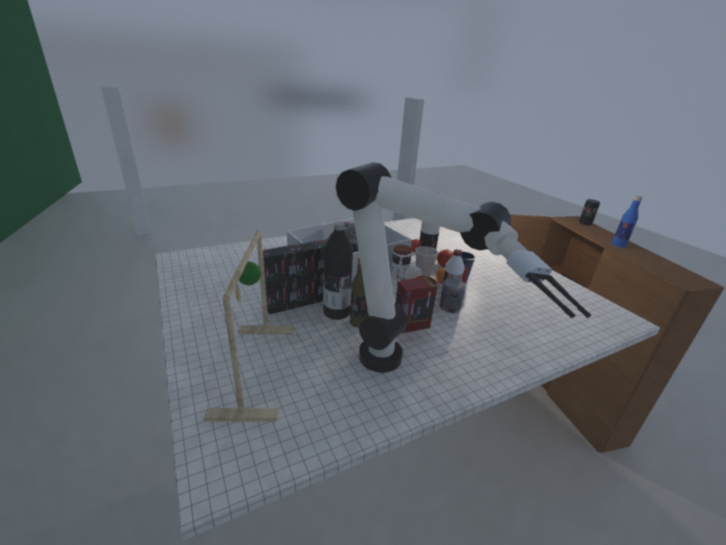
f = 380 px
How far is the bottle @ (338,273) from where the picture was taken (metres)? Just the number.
1.135
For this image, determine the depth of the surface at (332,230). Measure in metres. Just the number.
1.640
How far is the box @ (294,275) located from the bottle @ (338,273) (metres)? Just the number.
0.154
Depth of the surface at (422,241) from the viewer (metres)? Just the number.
1.521
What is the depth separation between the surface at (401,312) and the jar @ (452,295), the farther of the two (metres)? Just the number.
0.238
